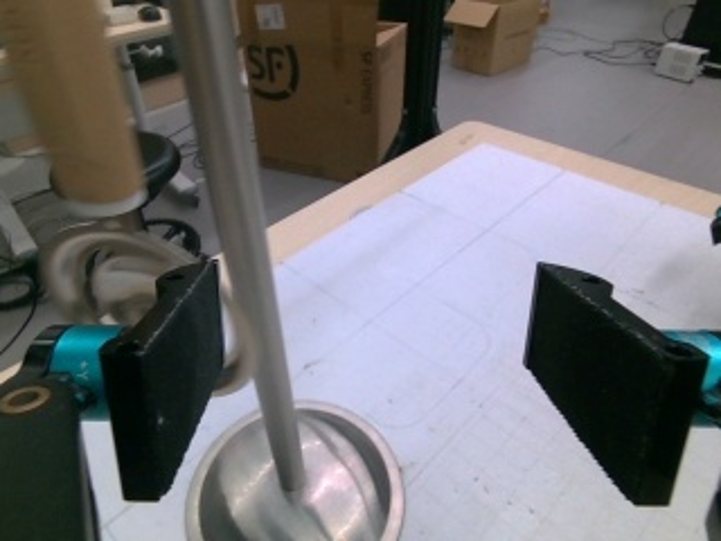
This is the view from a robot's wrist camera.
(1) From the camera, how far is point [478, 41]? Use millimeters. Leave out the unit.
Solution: 2876
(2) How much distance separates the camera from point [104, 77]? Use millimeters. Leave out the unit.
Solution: 100
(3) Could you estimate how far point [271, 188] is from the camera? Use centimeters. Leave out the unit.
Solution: 194.6
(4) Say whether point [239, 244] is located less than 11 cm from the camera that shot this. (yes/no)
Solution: no
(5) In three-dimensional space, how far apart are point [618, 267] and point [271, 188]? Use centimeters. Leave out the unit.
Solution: 158.6
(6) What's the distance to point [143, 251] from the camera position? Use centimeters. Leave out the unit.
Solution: 11.6
